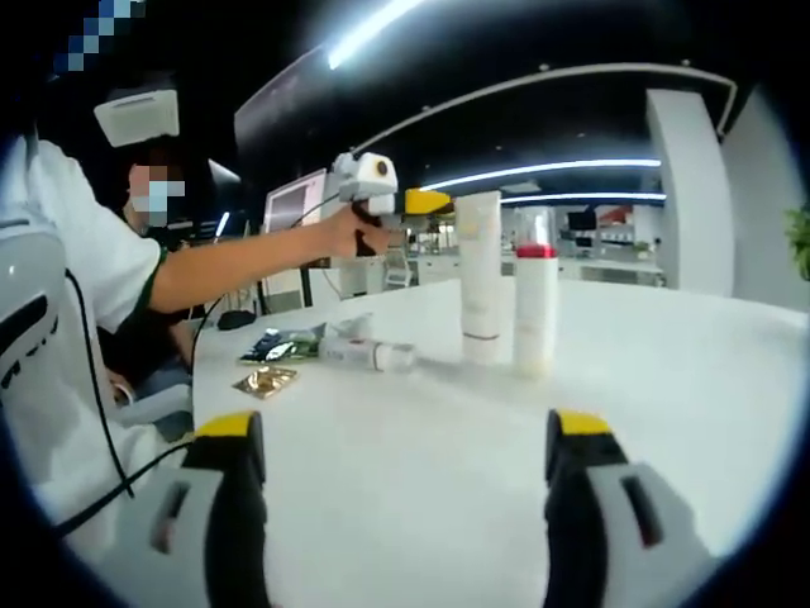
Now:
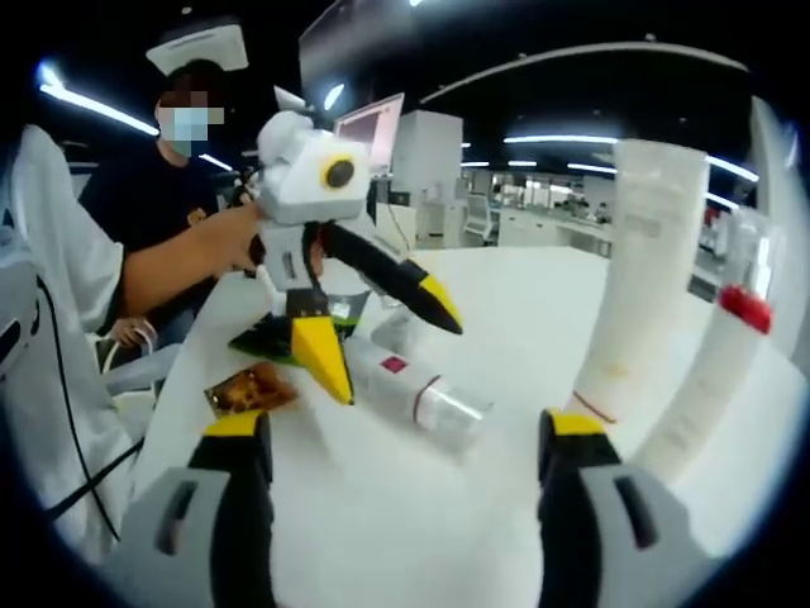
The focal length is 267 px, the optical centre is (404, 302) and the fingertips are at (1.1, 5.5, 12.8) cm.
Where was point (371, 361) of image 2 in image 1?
[342, 344]
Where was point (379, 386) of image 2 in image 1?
[351, 354]
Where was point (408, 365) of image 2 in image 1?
[365, 340]
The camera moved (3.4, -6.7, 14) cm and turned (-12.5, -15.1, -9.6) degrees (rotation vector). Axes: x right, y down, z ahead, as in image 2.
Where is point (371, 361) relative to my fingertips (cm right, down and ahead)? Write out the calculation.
In image 1: (342, 344)
Lens distortion: small
With the camera's turn undone = (342, 344) rotated by (12.5, 15.1, 9.6) degrees = (413, 280)
Parallax in y = 280 - 361 = -81 px
Pixels from centre = 280 - 302 = -22 px
Depth = (focal length * move down - pixels from centre * move ahead) / parallax = (267 * (-6.7) - (-22) * 14) / (-81) = (-1788.9 - (-308)) / (-81) = -1480.9 / (-81) = 18.3 cm
Right of the camera ~ -2.3 cm
Down from the camera ~ 4.2 cm
Offset = (right, down, depth) - fingertips = (-2.3, 4.2, 18.3) - (1.1, 5.5, 12.8) = (-3.4, -1.3, 5.5) cm
Would closing now pinch that exact spot? no
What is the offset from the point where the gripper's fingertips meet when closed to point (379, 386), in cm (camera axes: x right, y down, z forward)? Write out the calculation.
In image 1: (351, 354)
Lens distortion: small
With the camera's turn undone = (351, 354) rotated by (12.5, 15.1, 9.6) degrees = (419, 291)
Parallax in y = 291 - 386 = -95 px
Pixels from centre = 291 - 302 = -11 px
Depth = (focal length * move down - pixels from centre * move ahead) / parallax = (267 * (-6.7) - (-11) * 14) / (-95) = (-1788.9 - (-154)) / (-95) = -1634.9 / (-95) = 17.2 cm
Right of the camera ~ -1.7 cm
Down from the camera ~ 5.7 cm
Offset = (right, down, depth) - fingertips = (-1.7, 5.7, 17.2) - (1.1, 5.5, 12.8) = (-2.8, 0.2, 4.4) cm
Would closing now pinch that exact spot? no
